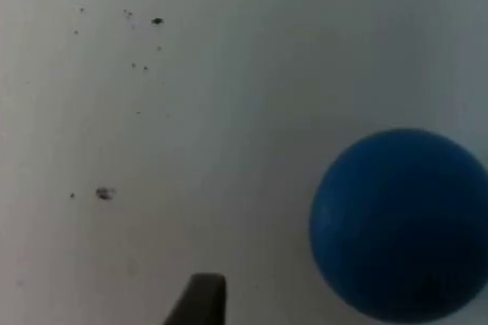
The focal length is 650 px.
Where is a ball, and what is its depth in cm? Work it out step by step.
Location: (407, 222)
Opposite edges: (338, 157), (475, 295)
Apparent size = √((475 − 338)² + (295 − 157)²) = 194 px
True size ≈ 4.2 cm
Distance from the camera = focal length × true size / apparent size = 650 × 4.2 / 194 = 14.1 cm
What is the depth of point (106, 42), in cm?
18.0
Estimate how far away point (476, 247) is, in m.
0.138
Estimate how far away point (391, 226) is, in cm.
13.7
